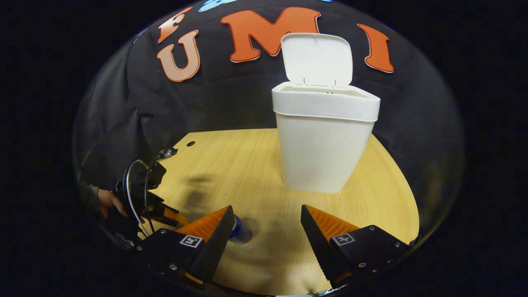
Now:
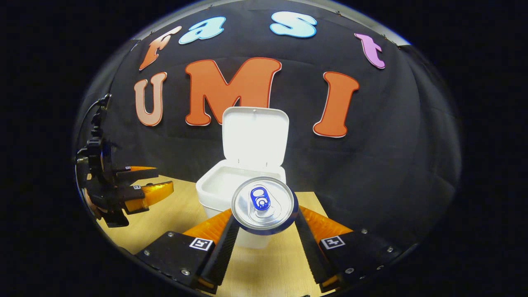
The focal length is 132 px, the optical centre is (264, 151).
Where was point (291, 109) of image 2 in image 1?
hidden
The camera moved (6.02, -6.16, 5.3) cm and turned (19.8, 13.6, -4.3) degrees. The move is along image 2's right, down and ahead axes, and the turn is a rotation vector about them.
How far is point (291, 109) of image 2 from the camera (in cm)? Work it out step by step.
Same point in image 1: hidden, so can't triangulate
Depth by eye ≈ 44.9 cm
